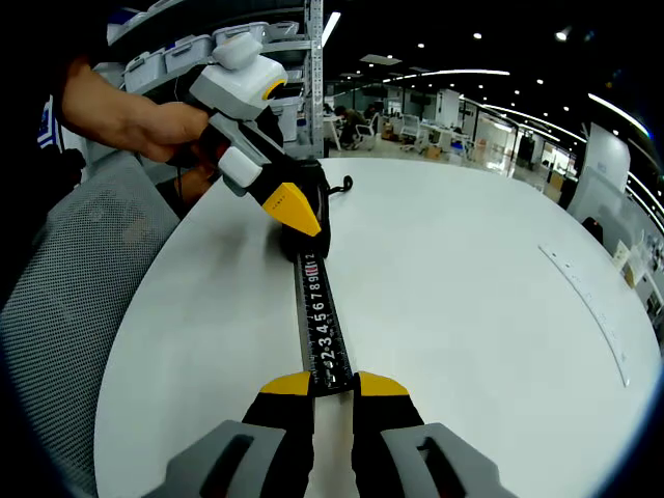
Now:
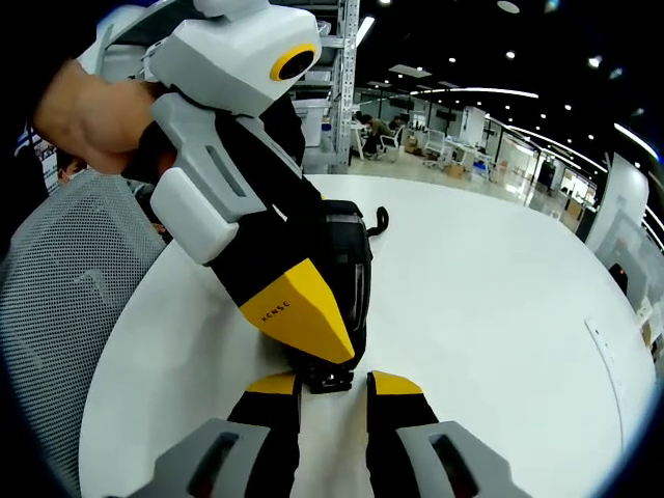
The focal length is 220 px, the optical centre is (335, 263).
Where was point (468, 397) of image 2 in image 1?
[414, 275]
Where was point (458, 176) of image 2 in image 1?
[435, 157]
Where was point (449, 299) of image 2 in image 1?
[397, 223]
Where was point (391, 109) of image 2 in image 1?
[365, 98]
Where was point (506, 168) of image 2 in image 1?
[485, 146]
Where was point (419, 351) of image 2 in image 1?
[373, 249]
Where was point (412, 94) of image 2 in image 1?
[384, 82]
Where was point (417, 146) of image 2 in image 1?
[393, 132]
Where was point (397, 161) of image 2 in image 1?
[375, 148]
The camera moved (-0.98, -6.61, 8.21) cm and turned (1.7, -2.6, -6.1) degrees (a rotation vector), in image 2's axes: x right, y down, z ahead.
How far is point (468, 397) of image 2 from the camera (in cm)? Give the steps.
Same point in image 1: (414, 275)
Lens distortion: too large to triangulate
Depth by eye ≈ 10.8 cm
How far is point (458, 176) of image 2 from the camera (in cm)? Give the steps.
Same point in image 1: (435, 157)
Lens distortion: too large to triangulate
Depth by eye ≈ 334.9 cm
